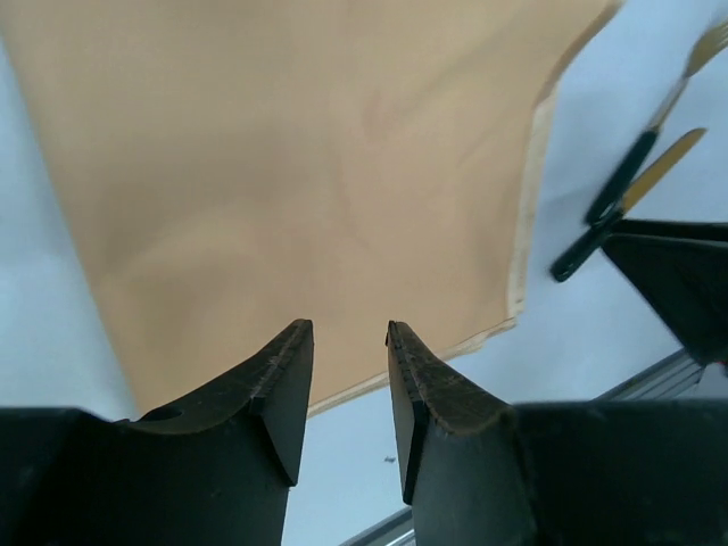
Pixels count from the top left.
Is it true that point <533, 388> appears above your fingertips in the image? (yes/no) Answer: No
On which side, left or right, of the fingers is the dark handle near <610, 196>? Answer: Right
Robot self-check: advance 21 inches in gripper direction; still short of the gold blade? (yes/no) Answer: No
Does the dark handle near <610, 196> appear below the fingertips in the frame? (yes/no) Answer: No
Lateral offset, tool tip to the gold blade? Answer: 10.1 inches to the right
